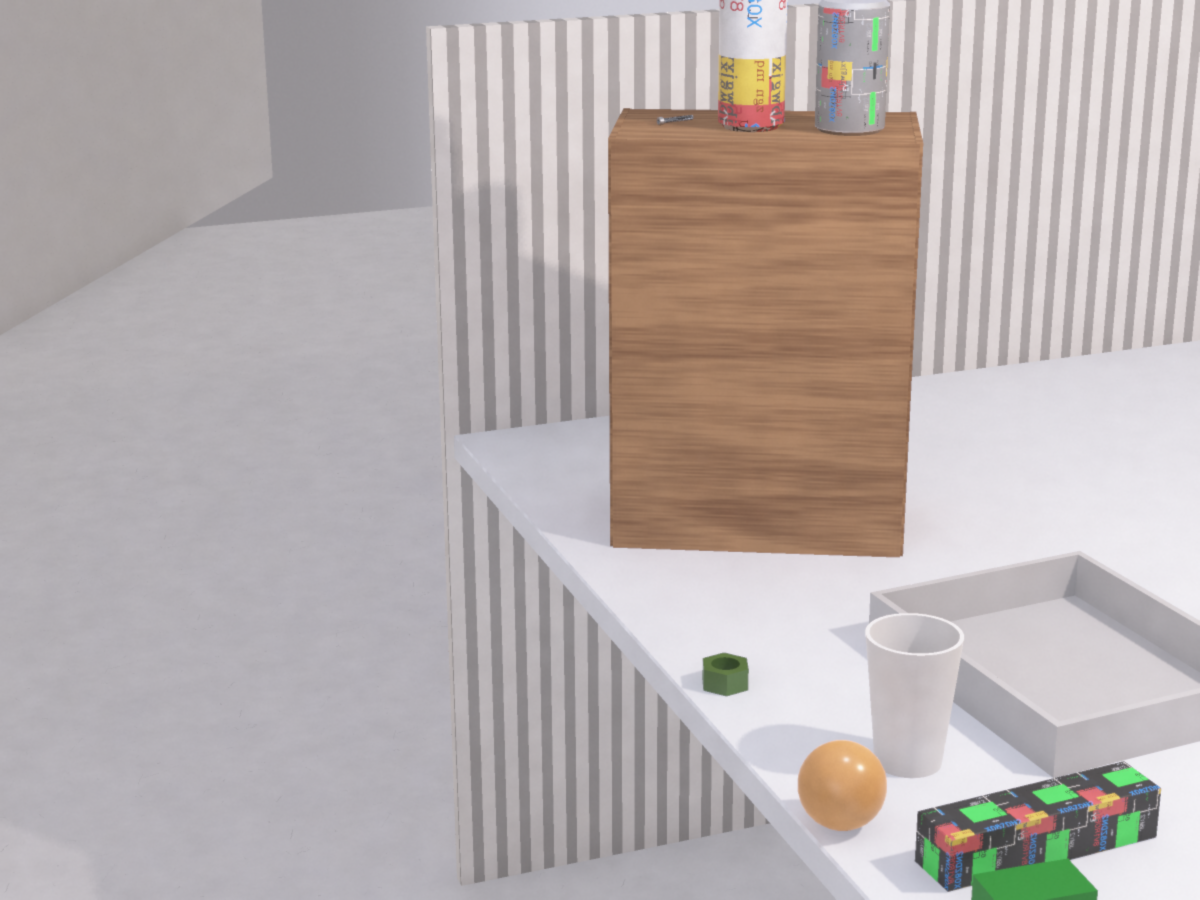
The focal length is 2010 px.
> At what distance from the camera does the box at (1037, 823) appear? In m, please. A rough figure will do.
1.4 metres
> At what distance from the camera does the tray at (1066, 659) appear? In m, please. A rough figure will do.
1.8 metres
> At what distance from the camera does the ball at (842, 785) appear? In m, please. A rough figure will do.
1.5 metres
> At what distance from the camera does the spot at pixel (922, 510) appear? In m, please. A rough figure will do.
2.1 metres
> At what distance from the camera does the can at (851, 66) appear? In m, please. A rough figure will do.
1.9 metres
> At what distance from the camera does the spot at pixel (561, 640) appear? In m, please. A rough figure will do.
2.5 metres
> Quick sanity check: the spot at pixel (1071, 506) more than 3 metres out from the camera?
No
